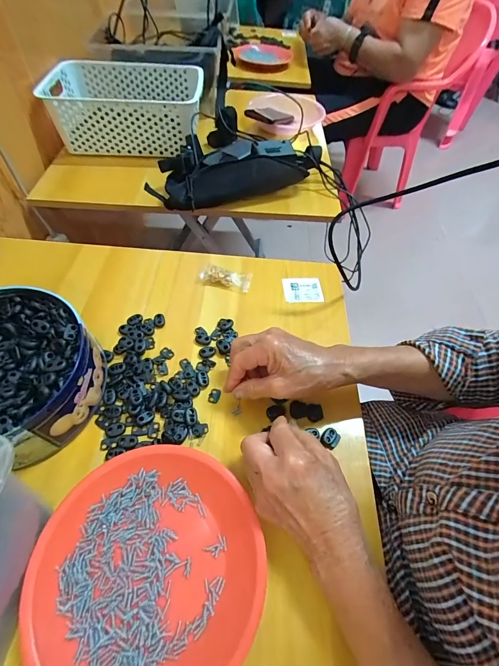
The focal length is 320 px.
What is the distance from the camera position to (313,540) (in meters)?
0.269

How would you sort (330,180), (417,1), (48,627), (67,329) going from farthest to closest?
(417,1)
(330,180)
(67,329)
(48,627)

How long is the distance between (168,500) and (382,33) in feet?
4.297

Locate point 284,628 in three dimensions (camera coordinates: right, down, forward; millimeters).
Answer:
(30, 255, 280)

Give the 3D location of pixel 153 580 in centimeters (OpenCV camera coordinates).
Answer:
(-8.4, 21.9, 28.6)

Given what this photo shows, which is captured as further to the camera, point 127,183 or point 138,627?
point 127,183

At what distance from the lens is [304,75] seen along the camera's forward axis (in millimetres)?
1076

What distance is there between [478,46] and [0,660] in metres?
1.657

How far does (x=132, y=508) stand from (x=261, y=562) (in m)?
0.133

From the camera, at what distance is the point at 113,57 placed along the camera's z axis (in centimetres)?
70.8

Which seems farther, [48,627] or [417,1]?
[417,1]

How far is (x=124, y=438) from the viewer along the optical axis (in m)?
0.356

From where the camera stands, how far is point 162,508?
0.320m

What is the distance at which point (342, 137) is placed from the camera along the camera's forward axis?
1.154 meters

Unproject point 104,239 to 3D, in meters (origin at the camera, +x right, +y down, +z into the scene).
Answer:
(-0.516, -0.331, 1.144)

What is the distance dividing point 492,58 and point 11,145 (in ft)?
6.970

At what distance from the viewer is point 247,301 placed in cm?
48.4

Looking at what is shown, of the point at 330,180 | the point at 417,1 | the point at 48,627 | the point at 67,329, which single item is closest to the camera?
the point at 48,627

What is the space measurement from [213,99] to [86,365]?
0.785 m

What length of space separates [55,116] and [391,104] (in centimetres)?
102.4

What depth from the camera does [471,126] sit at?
6.986 feet

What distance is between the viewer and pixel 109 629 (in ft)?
0.875

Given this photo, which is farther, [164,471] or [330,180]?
[330,180]
